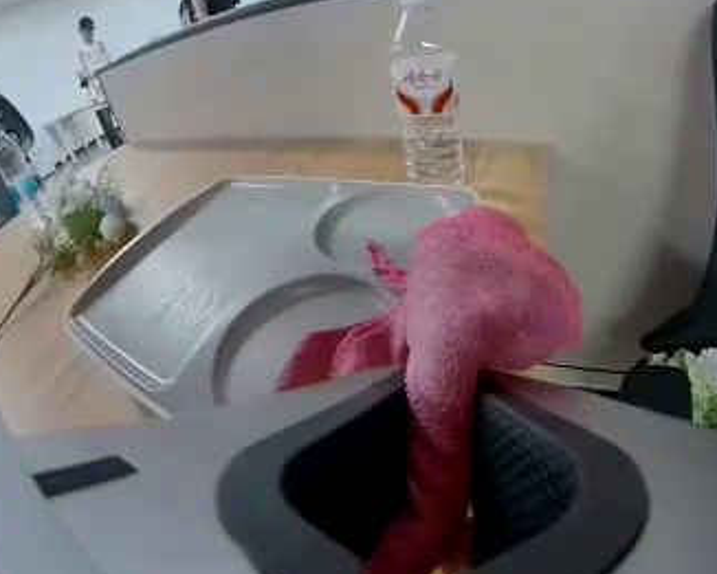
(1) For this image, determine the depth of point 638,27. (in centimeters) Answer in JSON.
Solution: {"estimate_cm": 22.1}
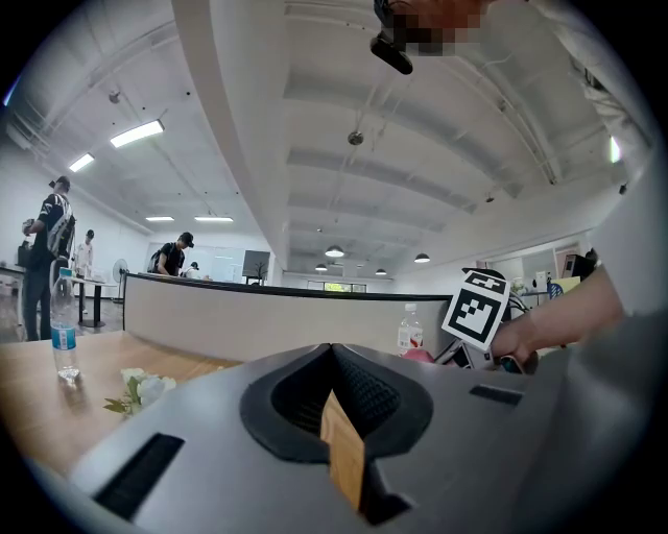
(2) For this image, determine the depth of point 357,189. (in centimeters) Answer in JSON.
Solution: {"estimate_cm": 359.0}
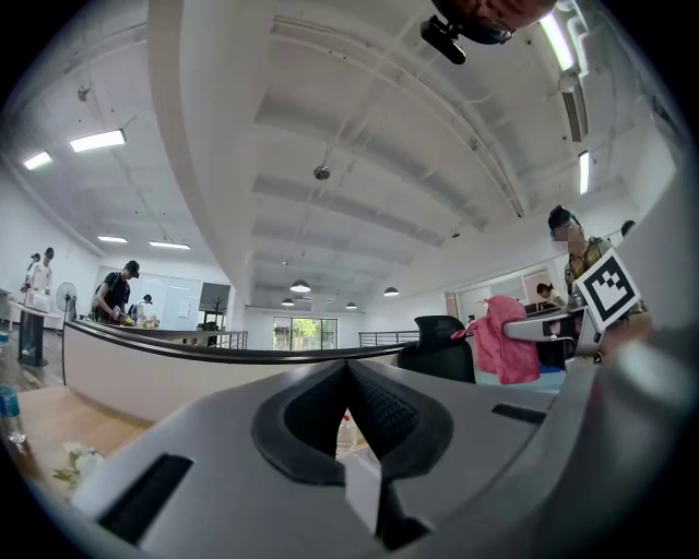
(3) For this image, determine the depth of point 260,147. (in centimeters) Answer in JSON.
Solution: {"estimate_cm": 191.8}
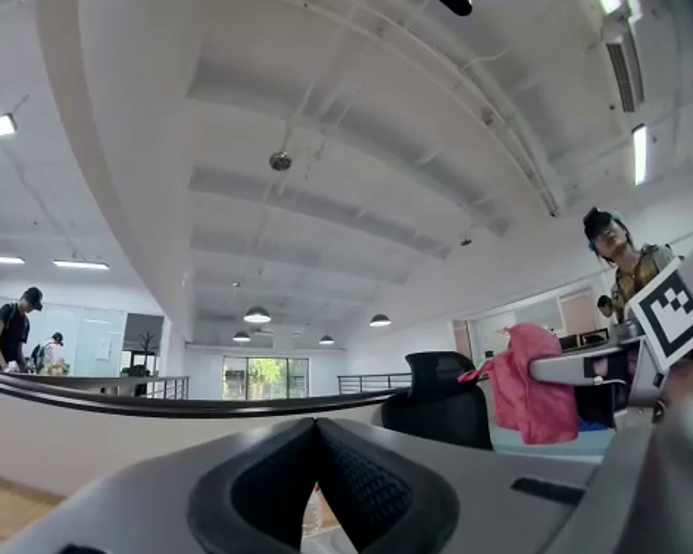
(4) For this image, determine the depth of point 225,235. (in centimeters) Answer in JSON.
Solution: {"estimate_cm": 370.3}
